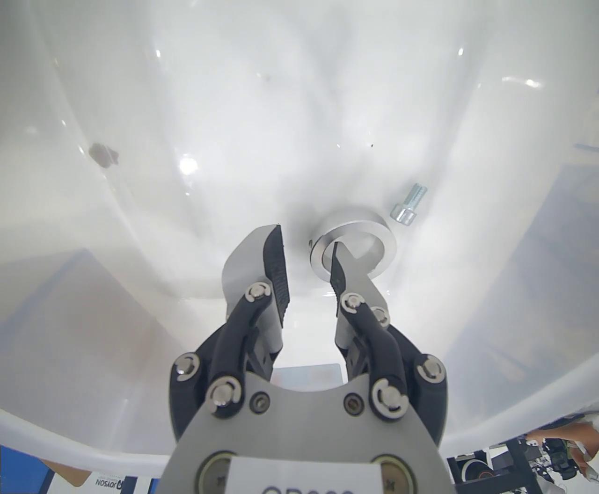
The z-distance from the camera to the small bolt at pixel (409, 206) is 13 cm.
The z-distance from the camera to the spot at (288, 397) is 6 cm.
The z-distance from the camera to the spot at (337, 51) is 8 cm.
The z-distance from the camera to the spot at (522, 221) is 14 cm.
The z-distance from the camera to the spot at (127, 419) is 10 cm.
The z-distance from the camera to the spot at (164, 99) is 9 cm.
